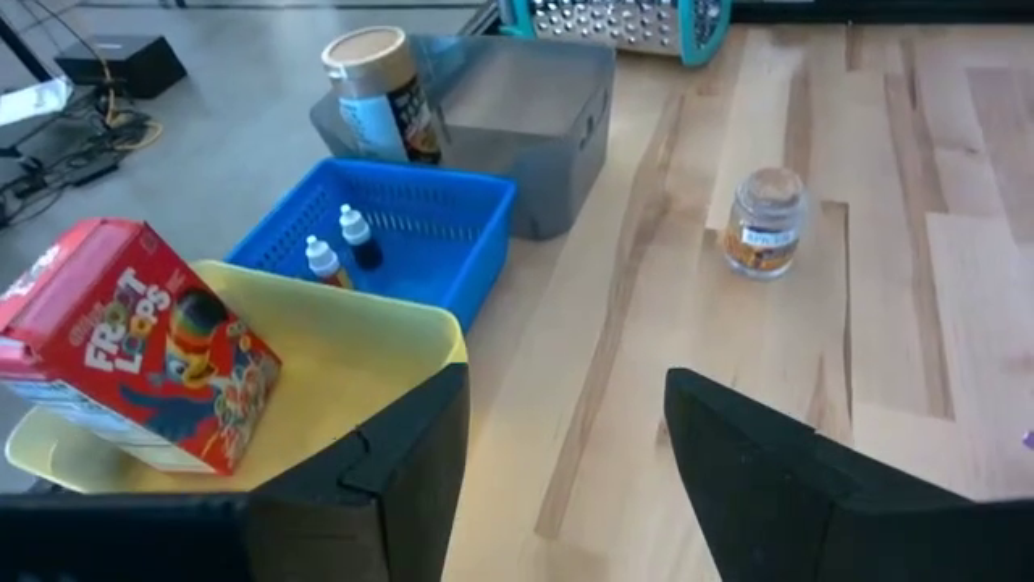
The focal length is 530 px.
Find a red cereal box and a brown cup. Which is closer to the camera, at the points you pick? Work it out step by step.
Red cereal box: at (138, 350), depth ≈ 22.6 cm
Brown cup: at (377, 94), depth ≈ 34.5 cm
Depths: 22.6 < 34.5
Closer to the camera: red cereal box
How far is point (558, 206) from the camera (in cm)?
34.6
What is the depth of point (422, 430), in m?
0.075
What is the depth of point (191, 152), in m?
2.260
